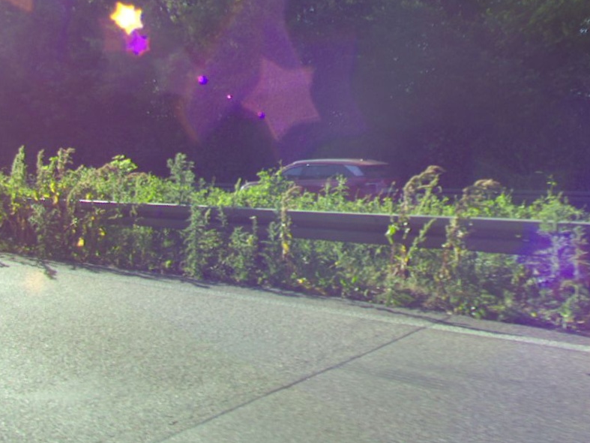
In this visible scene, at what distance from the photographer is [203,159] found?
3459 cm

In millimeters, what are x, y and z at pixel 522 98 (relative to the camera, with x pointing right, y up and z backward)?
(8245, 4297, -26543)

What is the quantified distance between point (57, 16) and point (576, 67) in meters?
29.5

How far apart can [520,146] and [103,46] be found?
22.8m

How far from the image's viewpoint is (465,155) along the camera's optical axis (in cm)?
2720

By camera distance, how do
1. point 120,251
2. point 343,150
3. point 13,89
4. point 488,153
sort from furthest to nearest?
point 13,89 > point 343,150 > point 488,153 > point 120,251

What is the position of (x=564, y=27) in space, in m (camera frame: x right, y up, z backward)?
(8.64, 6.03, -23.24)

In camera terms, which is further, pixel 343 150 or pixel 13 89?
pixel 13 89

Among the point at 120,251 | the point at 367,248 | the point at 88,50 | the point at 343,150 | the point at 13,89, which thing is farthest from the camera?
the point at 13,89

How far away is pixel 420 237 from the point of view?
6.98 metres

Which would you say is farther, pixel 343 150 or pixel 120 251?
pixel 343 150

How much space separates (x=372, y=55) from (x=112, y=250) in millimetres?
19898

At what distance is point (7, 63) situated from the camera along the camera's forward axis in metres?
41.1

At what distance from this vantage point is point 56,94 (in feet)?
130

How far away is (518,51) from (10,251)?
19341mm

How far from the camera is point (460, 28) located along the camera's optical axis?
89.4 ft

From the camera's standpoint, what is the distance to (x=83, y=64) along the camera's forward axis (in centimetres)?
3815

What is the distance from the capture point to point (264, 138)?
32769 millimetres

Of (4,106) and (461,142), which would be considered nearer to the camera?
(461,142)

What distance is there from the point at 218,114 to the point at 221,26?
5.27 meters

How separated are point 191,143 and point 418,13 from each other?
42.3ft

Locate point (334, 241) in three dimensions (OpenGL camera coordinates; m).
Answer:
(0.46, -0.22, -8.64)

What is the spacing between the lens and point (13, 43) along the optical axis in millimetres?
42310
